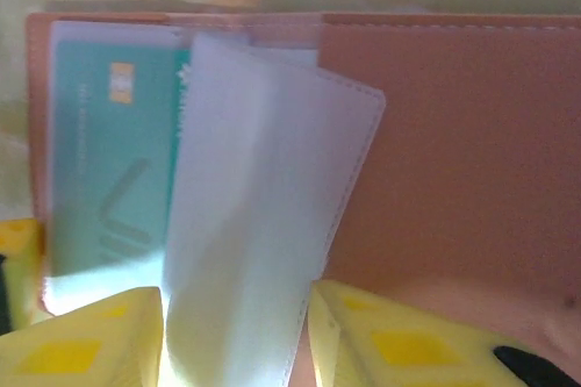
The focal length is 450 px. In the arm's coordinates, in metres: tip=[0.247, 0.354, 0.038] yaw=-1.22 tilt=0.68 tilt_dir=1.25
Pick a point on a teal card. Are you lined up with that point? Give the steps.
Teal card: pixel (101, 179)
Spot straight below the gripper: (265, 284)
Offset right in the image ≈ -0.055 m
Offset up in the image ≈ 0.020 m
Image right, in the arm's axes = (cos(yaw), sin(yaw)) = (cos(-1.22), sin(-1.22)) = (0.344, -0.939)
Image up, in the arm's axes = (-sin(yaw), cos(yaw)) = (0.939, 0.344)
Move = offset right × image right + offset up × image up = -0.055 × (0.344, -0.939) + 0.020 × (0.939, 0.344) = (0.000, 0.059) m
Goal = tip + move = (0.247, 0.354) + (0.000, 0.059) = (0.247, 0.413) m
Distance to move = √(0.000² + 0.059²) = 0.059 m
Lined up (within 0.02 m)? 0.059 ≥ 0.02, so no
